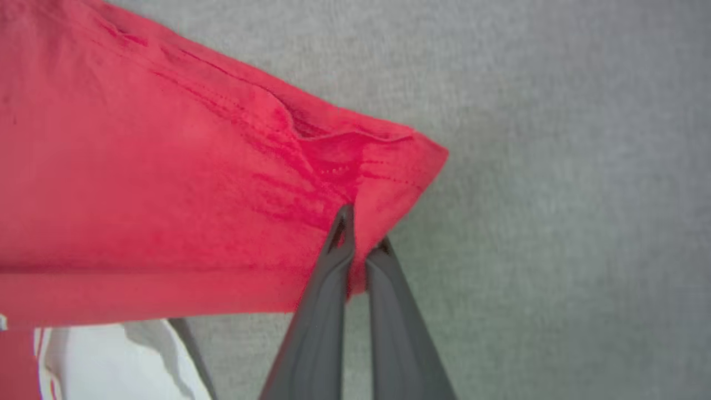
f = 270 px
Give me the range from the camera to point (370, 21). Answer: Roughly 121 millimeters
Give me the range from the camera to point (621, 367). Answer: Roughly 102 millimeters
Give me the range from the camera to point (121, 16). Answer: Roughly 133 millimeters
Give me the range from the camera to point (114, 111). Answer: Roughly 135 millimeters
Give me the range from the camera to point (624, 98). Answer: Roughly 107 millimeters
Give me the range from the camera to point (163, 104). Answer: Roughly 130 millimeters
If I'm looking through this camera, how far away is point (501, 383)? Answer: Roughly 107 millimeters
I need the actual distance from point (624, 98) to point (501, 383), not the on-screen one. Answer: Roughly 129 millimeters
